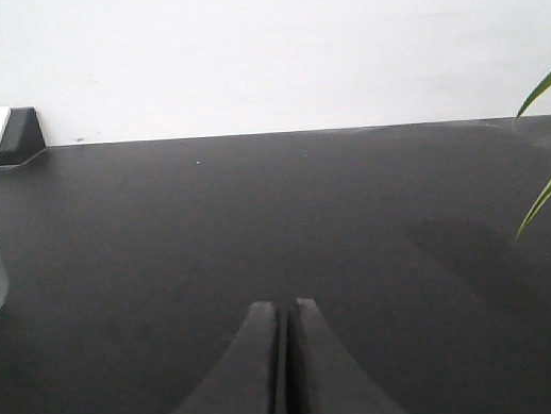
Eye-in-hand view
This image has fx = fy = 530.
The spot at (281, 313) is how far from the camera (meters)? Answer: The spot at (281, 313) sits about 0.412 meters away.
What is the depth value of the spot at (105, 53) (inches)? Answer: Roughly 32.3 inches.
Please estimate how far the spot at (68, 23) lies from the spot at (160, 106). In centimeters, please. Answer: I get 17.8 centimeters.
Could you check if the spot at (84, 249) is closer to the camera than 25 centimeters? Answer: No.
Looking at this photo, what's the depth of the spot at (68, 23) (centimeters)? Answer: 80.3 centimeters.
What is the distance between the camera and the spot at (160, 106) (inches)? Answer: Roughly 33.7 inches.
